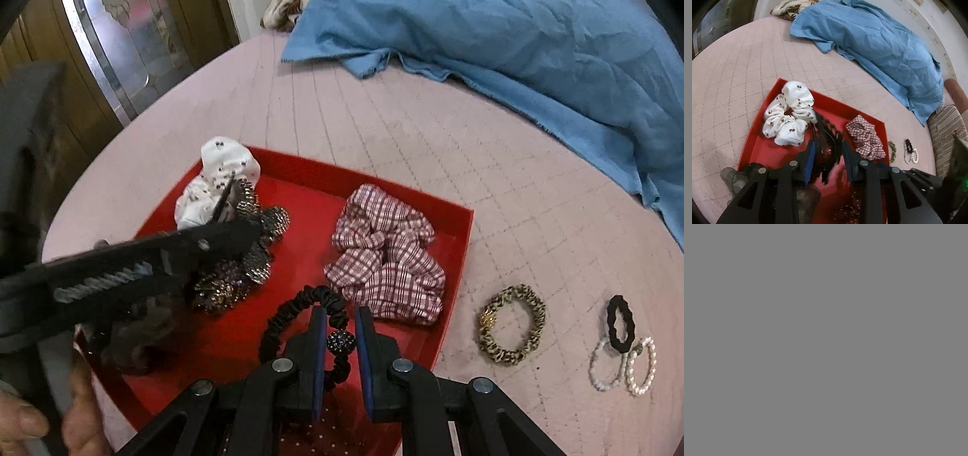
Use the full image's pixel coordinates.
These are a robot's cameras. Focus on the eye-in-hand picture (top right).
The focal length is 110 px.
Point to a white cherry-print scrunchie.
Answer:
[788,113]

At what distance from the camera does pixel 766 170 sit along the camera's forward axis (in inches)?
2.49

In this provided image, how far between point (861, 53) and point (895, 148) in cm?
39.0

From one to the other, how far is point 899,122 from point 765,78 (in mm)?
441

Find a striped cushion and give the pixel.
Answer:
[945,131]

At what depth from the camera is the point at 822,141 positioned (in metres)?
0.12

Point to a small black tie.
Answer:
(908, 144)

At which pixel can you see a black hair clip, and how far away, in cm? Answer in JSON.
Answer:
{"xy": [828, 141], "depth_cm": 12.4}

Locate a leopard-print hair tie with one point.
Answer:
(893, 151)

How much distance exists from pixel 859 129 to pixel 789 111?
4.80 inches

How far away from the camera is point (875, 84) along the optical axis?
0.39 m

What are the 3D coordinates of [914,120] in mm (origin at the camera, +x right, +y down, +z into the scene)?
(476, 26, 449)

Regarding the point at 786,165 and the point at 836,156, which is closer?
the point at 786,165

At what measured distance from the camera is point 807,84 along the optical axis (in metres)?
0.22

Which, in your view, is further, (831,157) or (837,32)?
(837,32)

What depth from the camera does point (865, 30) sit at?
322 mm

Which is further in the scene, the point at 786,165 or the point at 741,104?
the point at 741,104

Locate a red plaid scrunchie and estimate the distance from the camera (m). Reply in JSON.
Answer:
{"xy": [866, 138], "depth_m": 0.177}

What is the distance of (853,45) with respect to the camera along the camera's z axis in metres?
0.36

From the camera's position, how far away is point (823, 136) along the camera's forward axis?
12.2cm

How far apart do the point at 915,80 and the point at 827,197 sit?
1.981 ft

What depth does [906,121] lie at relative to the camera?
0.38 meters

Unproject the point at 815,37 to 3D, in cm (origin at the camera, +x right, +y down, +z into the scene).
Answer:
(-5.5, -29.8, 32.2)
